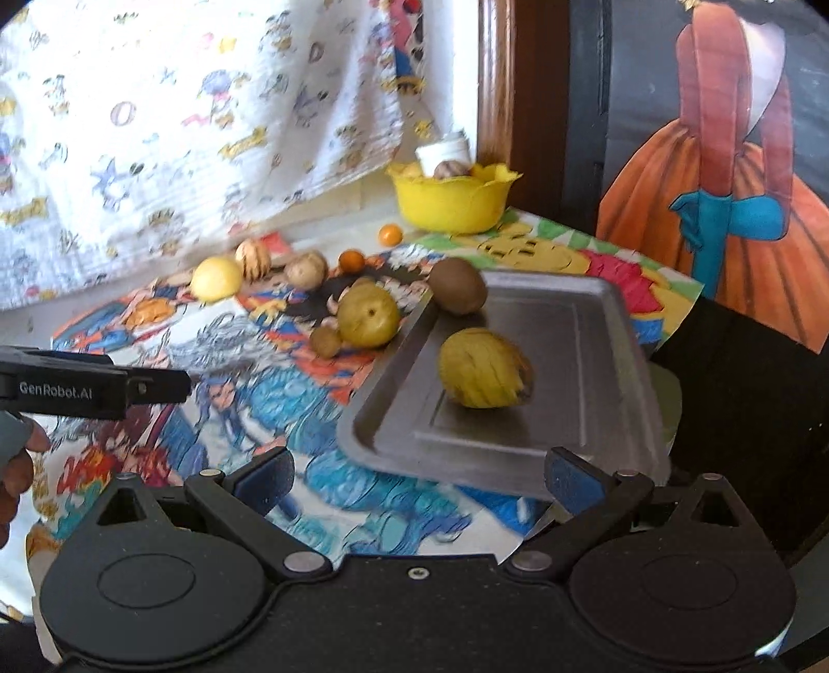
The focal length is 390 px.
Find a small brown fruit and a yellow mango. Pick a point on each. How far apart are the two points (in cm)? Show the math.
Small brown fruit: at (327, 340), depth ≈ 30.9 cm
Yellow mango: at (485, 369), depth ≈ 22.5 cm
Offset in the image plane ≈ 11.5 cm
Depth offset = 30.9 - 22.5 = 8.4 cm
Straight-line distance = √(offset in the image plane² + depth offset²) = √(11.5² + 8.4²) = 14.2 cm
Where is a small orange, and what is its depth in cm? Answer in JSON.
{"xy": [351, 260], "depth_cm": 45.1}
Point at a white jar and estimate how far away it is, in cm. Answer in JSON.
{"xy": [443, 151], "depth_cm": 50.5}
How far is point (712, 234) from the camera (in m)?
0.574
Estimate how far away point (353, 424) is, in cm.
23.6
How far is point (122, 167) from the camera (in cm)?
31.1
